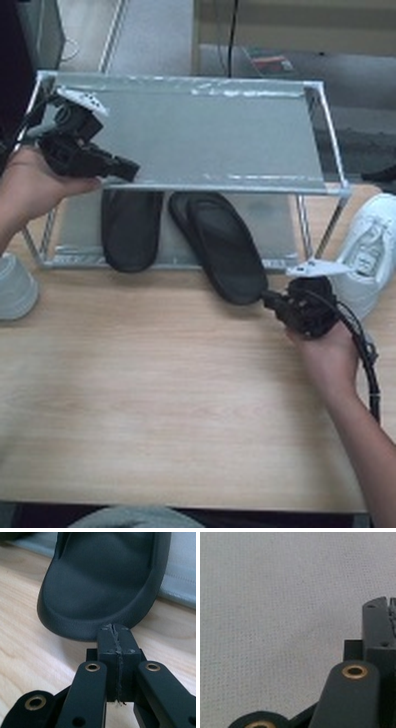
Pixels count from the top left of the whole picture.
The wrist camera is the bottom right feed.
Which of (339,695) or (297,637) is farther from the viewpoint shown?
(297,637)

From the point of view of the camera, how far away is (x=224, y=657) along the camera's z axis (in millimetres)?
130

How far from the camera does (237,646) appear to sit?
0.432 feet

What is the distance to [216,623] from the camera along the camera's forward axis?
0.442ft

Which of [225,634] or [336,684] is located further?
[225,634]

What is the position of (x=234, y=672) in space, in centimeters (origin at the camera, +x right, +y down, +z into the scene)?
(-2.4, 1.7, 12.8)

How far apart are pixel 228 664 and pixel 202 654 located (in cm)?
1.1

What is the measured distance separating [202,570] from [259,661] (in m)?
0.049

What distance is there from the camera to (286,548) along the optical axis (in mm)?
147

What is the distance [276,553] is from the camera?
146 millimetres

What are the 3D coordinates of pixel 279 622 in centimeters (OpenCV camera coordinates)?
(-0.7, -0.3, 13.5)

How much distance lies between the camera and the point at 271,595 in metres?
0.139

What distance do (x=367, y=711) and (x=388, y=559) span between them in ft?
0.343

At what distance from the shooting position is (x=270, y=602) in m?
0.138

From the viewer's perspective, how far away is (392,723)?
79 millimetres

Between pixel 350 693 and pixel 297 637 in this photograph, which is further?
pixel 297 637

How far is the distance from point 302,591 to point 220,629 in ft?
0.126
